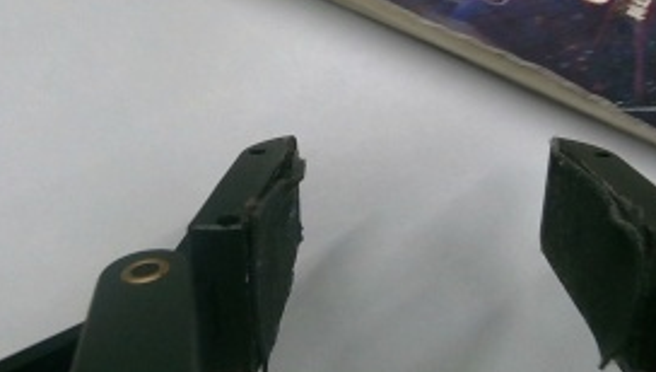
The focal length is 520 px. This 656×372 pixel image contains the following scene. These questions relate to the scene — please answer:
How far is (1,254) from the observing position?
11.8 centimetres

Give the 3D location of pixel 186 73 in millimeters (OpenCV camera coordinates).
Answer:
(-37, -30, 141)

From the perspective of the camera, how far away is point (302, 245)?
0.117 meters

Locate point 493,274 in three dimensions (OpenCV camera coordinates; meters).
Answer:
(0.036, 0.019, 0.112)

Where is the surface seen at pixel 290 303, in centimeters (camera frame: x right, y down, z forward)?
(-0.7, 2.4, 11.1)

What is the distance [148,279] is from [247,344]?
1.6 centimetres

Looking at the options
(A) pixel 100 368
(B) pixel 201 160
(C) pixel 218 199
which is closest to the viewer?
(A) pixel 100 368

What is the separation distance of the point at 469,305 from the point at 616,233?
0.151 ft

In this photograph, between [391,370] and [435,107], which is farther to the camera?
[435,107]

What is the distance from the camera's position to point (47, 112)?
135 millimetres

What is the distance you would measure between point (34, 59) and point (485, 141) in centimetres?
12.1

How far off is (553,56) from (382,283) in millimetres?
76

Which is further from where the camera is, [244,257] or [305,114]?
[305,114]

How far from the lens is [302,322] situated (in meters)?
0.109

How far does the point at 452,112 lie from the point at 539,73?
0.081 ft

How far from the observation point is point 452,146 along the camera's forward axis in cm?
12.8

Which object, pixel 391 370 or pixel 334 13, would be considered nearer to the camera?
pixel 391 370

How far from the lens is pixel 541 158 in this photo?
125 mm

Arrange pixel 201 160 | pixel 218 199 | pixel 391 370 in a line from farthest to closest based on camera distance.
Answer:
pixel 201 160 → pixel 391 370 → pixel 218 199

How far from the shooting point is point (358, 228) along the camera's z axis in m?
0.118

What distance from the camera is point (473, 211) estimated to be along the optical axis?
0.392ft

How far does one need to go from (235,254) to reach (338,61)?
8.7cm

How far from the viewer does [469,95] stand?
135 mm
